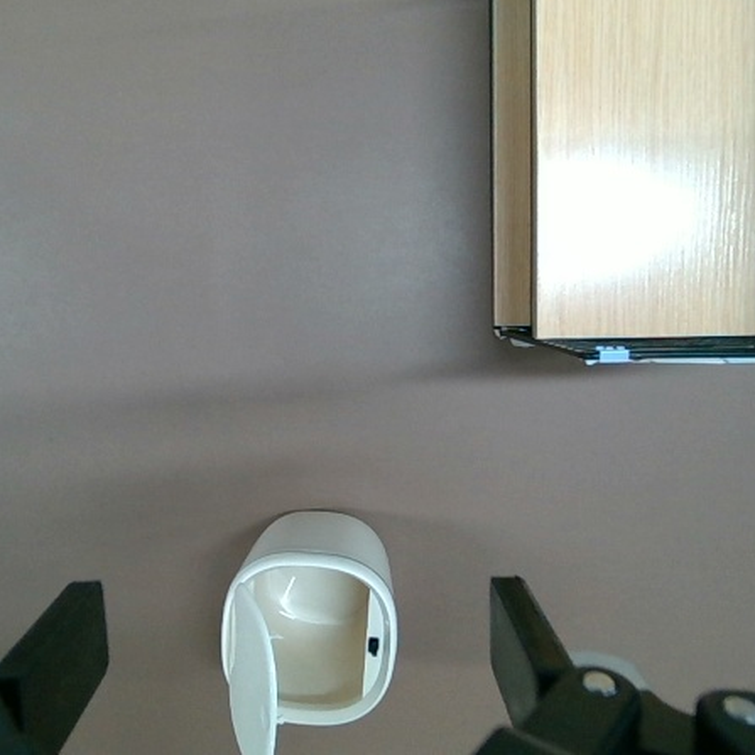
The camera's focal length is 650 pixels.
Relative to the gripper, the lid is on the left.
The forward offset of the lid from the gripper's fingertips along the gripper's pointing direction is 11.4 inches.
